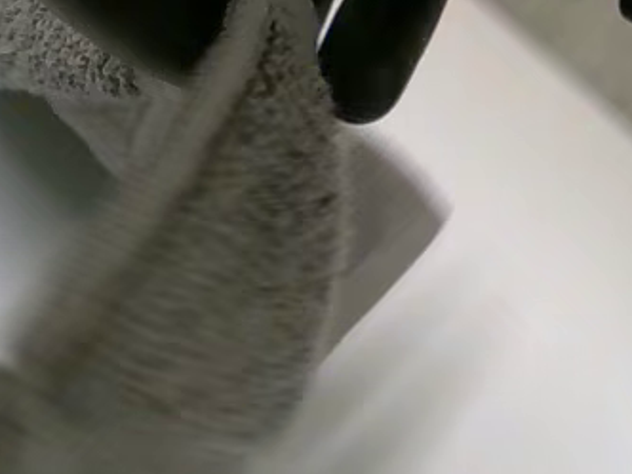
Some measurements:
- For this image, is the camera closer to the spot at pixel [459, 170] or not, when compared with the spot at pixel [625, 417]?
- no
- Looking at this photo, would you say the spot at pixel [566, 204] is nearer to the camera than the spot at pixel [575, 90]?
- yes
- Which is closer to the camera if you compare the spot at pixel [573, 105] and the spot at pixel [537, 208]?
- the spot at pixel [537, 208]
